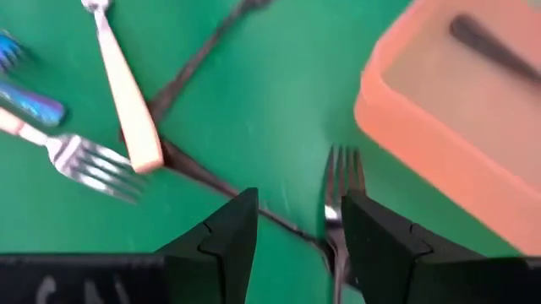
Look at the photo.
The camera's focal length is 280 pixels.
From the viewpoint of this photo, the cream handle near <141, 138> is 18.4 cm away.
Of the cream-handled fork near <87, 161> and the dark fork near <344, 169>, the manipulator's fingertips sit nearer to the dark fork.
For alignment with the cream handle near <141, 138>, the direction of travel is left.
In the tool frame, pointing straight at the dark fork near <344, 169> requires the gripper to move down.
